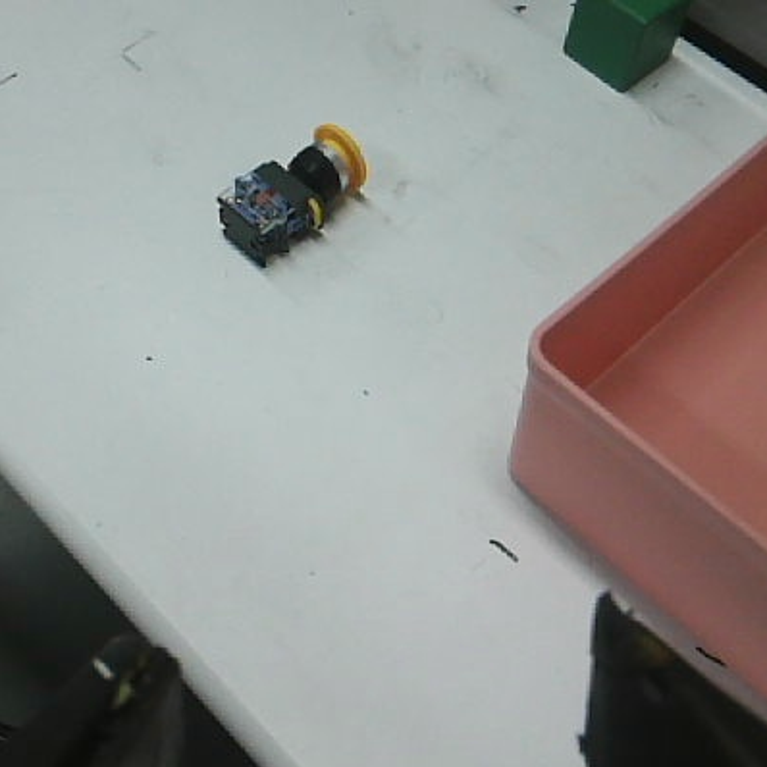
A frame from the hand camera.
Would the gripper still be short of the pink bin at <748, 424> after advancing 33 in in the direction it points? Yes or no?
No.

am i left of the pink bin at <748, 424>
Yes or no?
Yes.

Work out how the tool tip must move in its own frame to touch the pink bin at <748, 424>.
7.2 in to the right, then 3.4 in down, then 13.4 in forward.

